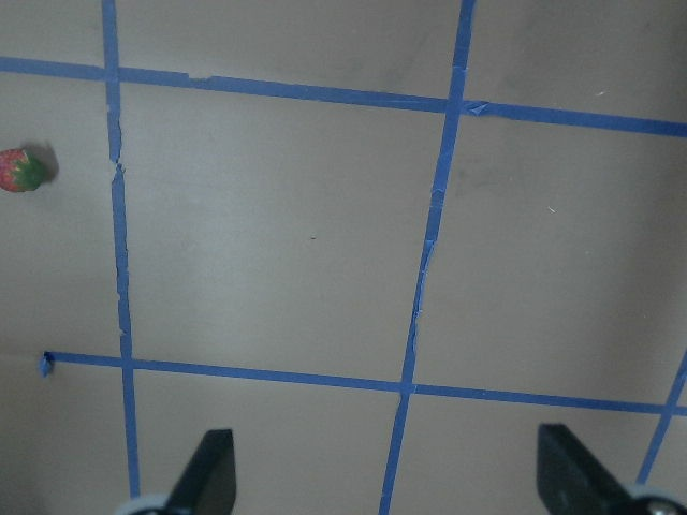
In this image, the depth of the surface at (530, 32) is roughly 33.7 centimeters.
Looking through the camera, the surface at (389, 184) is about 37.4 centimeters away.
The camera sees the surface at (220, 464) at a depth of 13.0 centimeters.
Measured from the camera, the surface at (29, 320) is 41.6 centimeters away.
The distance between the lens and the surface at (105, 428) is 45.4 centimeters.
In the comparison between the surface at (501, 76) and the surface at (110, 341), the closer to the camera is the surface at (501, 76).
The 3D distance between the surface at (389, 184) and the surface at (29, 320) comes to 31.9 centimeters.
